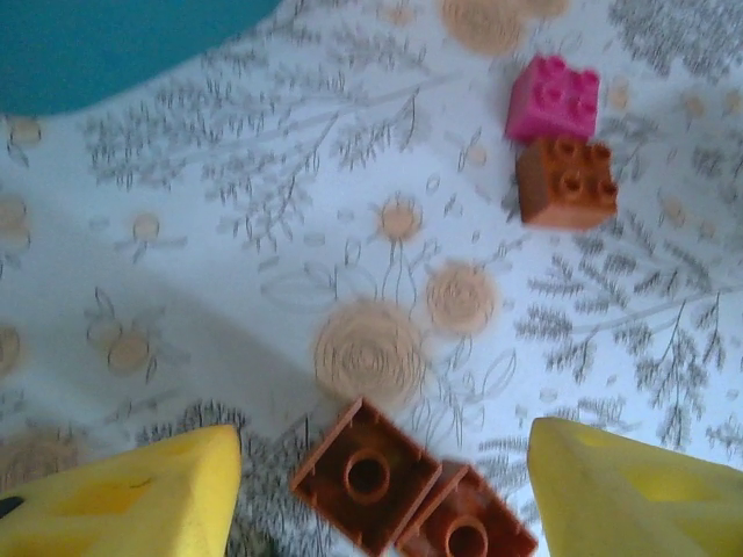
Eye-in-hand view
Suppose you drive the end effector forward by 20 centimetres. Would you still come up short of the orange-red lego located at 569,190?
Nope.

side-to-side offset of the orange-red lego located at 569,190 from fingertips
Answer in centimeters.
It's 7.1 centimetres to the right.

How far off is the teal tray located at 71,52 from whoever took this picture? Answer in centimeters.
Approximately 14.2 centimetres.

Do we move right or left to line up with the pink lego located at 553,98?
Going by the photo, right.

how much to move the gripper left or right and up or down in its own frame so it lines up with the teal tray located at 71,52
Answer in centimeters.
It's 9.8 centimetres to the left and 7.4 centimetres up.

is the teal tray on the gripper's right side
Nope.

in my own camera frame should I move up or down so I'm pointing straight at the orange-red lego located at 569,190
Up from the camera's view.

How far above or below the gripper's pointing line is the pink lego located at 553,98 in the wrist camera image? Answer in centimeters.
Target offset 5.8 centimetres up.

